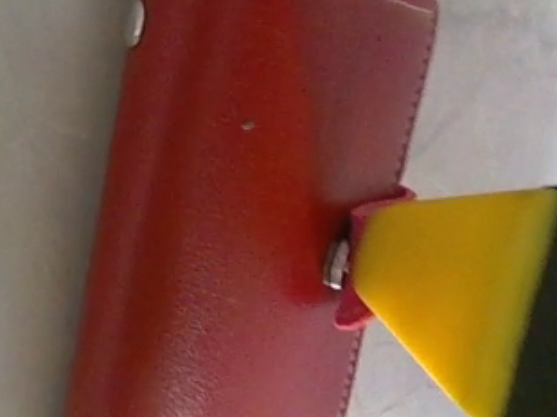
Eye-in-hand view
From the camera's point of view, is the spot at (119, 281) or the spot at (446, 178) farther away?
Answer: The spot at (446, 178)
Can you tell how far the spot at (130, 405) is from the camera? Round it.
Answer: 11 cm
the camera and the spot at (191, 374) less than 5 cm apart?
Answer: No
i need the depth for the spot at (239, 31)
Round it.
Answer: 10 cm
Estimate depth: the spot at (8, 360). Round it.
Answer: 11 cm
